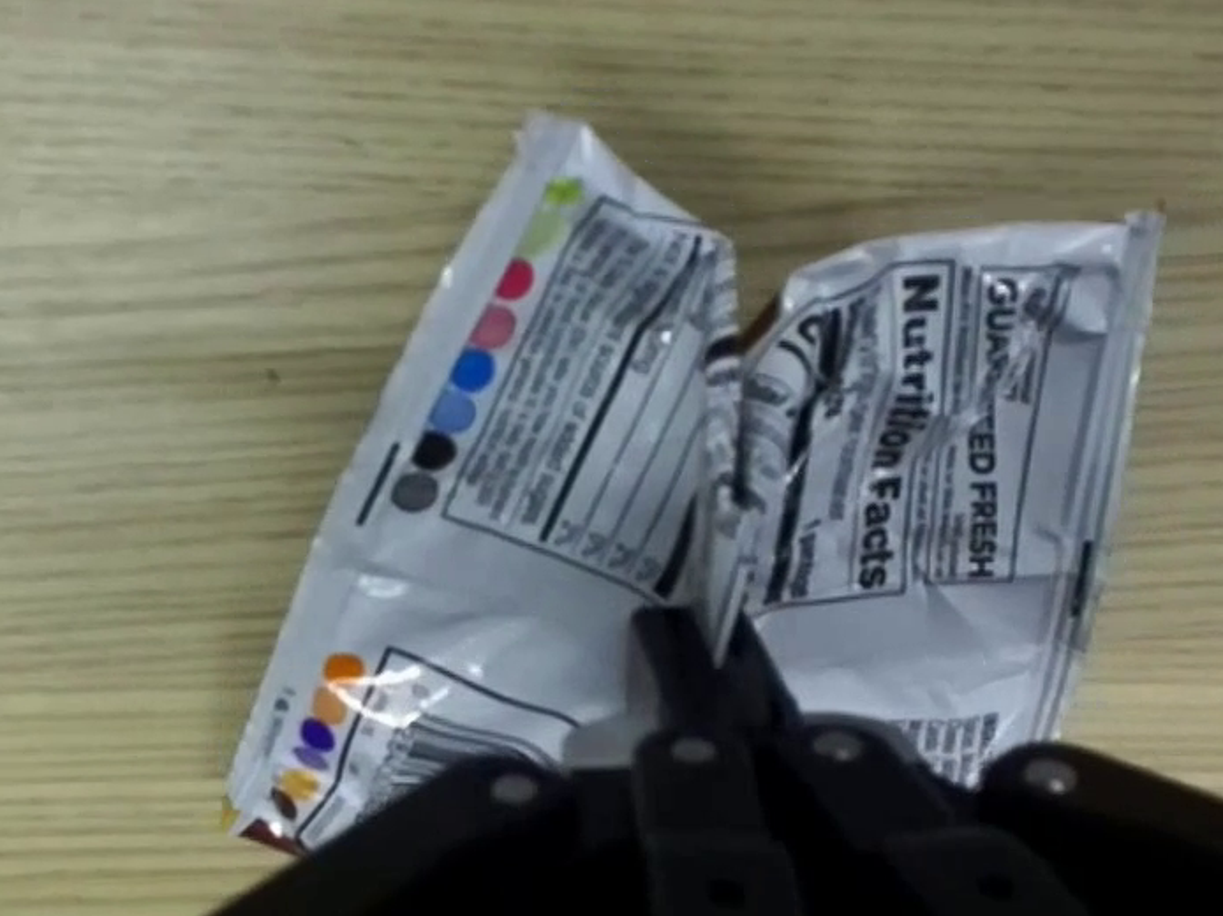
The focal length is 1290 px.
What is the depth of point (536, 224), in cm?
16.8
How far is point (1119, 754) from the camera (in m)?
0.23
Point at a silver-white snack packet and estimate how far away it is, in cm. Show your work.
Pixel: (945, 356)
Edges: (742, 444), (1114, 506)
Apparent size = sqrt((1114 - 742)^2 + (506 - 444)^2) = 377 px
Physical size: about 5.2 cm
Depth = focal length * physical size / apparent size = 1290 * 5.2 / 377 = 17.8 cm
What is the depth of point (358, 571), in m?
0.18
